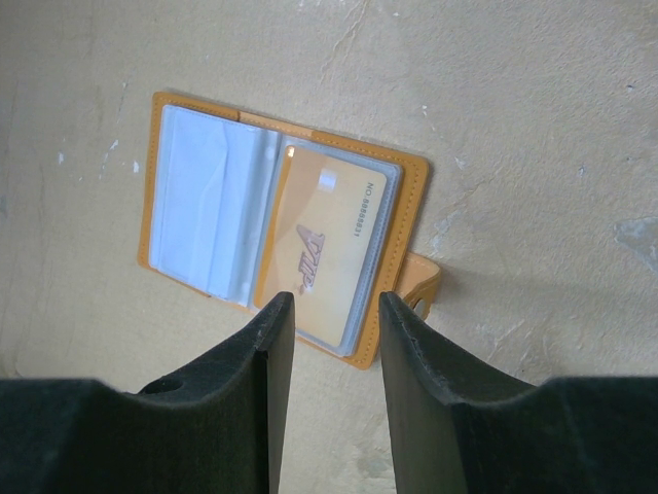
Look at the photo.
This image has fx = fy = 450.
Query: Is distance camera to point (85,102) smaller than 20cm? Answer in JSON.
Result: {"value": false}
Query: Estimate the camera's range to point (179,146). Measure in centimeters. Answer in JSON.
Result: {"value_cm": 25.1}
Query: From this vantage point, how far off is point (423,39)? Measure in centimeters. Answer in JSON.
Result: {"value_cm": 18.5}
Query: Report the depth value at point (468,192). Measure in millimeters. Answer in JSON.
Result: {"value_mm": 186}
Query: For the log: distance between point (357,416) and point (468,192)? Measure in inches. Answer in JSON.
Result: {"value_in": 5.0}
